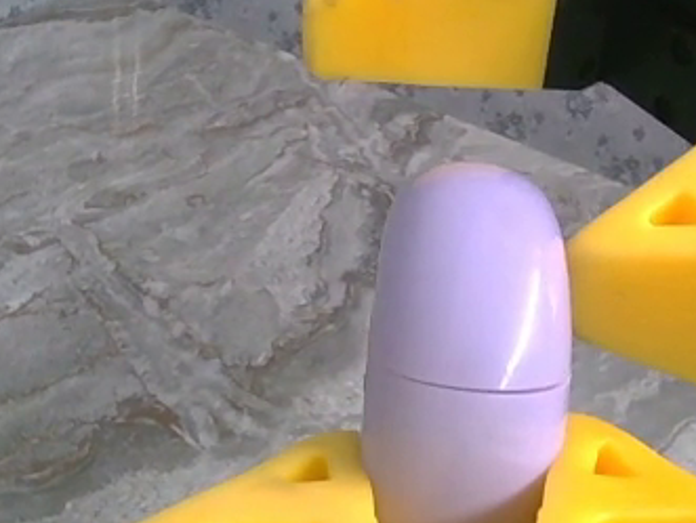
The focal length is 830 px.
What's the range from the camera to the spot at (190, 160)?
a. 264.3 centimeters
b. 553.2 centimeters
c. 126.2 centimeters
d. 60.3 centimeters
d.

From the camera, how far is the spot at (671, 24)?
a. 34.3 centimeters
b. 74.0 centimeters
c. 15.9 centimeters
c.

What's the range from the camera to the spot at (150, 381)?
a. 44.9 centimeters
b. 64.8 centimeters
a.

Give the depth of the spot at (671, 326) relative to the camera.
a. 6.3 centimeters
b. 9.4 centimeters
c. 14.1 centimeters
b.

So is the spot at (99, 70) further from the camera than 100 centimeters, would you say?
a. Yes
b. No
b.

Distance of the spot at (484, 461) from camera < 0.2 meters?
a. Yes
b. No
a.

